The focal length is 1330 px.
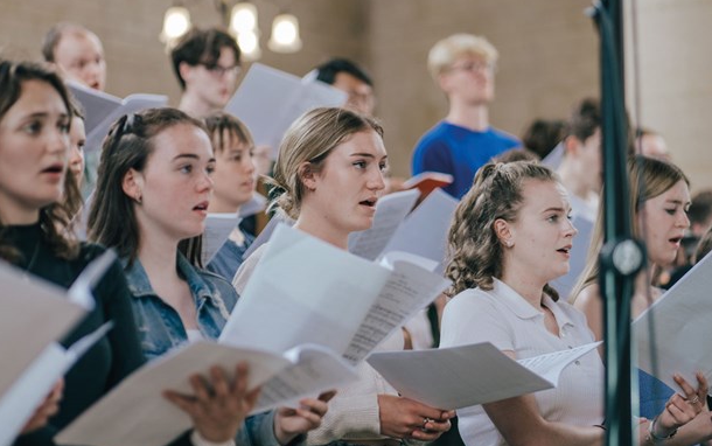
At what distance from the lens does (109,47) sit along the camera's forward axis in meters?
10.0

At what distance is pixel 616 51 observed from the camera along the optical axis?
255 cm

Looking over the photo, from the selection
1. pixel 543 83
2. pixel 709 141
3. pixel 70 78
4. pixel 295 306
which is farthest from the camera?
pixel 543 83

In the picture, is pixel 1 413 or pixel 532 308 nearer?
pixel 1 413

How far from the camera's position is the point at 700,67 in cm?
718

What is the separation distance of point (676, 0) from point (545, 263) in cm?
399

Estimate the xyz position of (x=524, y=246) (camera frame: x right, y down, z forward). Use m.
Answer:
(0.47, 0.07, 3.69)

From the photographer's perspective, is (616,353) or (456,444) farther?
(456,444)

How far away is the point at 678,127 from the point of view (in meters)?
7.27

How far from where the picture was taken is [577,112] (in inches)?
246

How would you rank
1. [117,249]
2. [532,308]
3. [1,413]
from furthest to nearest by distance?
[532,308] > [117,249] > [1,413]

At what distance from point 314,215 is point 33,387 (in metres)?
1.59

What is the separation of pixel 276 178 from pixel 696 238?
8.89 ft

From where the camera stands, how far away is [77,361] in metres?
2.43

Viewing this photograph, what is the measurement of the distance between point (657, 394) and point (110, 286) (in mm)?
1952

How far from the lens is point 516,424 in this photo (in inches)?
134

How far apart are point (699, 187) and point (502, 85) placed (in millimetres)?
4426

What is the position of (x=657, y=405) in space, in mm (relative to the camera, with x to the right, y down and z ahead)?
(870, 526, 3862)

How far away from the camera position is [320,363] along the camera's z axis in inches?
94.9

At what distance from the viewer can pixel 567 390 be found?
3554mm

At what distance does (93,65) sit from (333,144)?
2.24m

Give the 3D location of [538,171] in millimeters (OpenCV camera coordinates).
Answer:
(520, -148, 3797)

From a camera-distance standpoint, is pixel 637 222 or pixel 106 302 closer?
pixel 106 302
